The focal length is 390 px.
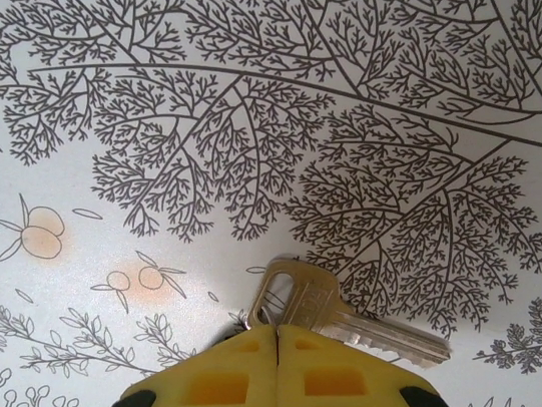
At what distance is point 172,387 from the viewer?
65 mm

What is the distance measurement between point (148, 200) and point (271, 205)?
0.030 meters

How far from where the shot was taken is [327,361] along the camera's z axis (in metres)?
0.073

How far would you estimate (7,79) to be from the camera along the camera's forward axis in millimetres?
91

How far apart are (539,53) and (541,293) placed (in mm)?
57

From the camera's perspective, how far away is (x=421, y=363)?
0.342 ft

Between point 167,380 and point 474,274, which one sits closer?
point 167,380

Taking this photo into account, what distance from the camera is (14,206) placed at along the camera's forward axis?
10.0cm

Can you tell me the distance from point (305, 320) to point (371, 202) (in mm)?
35

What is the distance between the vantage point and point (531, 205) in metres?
0.091

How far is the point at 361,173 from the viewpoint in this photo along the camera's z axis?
9.2 centimetres

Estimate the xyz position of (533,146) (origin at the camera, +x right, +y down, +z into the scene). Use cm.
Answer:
(5.9, -1.3, 8.7)

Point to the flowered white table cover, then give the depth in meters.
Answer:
(248, 95), 0.088 meters

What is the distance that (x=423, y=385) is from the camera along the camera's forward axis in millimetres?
65

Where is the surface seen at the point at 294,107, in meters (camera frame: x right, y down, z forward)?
(0.005, -0.022, 0.088)

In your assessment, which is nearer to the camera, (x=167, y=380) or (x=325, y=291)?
(x=167, y=380)

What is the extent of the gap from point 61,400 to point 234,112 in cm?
10.1
